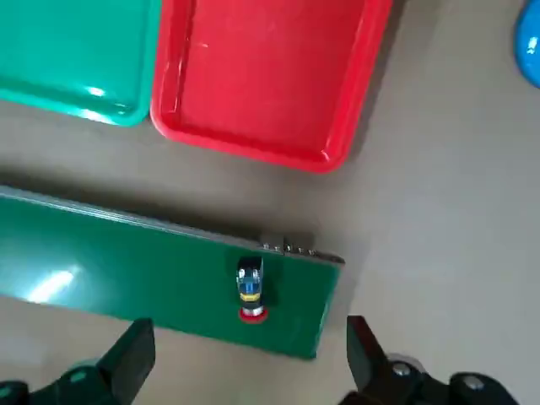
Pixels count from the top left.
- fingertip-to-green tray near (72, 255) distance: 39 centimetres
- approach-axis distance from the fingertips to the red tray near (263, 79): 30 centimetres
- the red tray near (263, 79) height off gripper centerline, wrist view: up by 19 centimetres
